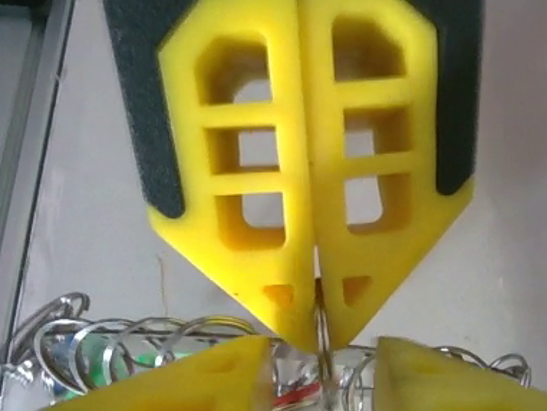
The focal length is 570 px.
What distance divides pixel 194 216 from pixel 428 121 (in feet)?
0.126

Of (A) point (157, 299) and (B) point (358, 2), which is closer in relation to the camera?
(B) point (358, 2)

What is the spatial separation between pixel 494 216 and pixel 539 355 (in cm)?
7.8

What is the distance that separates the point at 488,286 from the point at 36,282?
23.5 cm

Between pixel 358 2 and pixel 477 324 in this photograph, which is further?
pixel 477 324

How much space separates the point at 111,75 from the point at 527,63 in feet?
0.873

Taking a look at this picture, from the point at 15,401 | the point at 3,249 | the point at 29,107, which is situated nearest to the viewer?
the point at 15,401

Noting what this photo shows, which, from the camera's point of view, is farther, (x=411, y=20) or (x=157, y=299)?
(x=157, y=299)

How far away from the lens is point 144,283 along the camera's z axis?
11.50 inches

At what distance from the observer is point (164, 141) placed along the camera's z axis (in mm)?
84

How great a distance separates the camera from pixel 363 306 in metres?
0.094

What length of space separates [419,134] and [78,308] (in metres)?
0.241

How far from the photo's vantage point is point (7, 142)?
1.021 feet

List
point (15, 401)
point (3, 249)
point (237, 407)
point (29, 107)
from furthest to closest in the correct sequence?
1. point (29, 107)
2. point (3, 249)
3. point (15, 401)
4. point (237, 407)

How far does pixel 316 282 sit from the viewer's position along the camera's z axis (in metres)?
0.096

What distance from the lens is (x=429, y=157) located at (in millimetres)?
85

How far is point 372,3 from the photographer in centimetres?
7.6

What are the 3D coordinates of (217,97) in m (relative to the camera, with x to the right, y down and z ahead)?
(-0.009, -0.017, 0.089)

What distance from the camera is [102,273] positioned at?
0.292 metres

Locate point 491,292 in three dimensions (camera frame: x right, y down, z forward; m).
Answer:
(0.120, 0.047, 0.305)

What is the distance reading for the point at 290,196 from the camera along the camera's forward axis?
0.086 metres

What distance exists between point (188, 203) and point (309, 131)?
2.2cm

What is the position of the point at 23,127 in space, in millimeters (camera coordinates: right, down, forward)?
(-136, -43, 316)
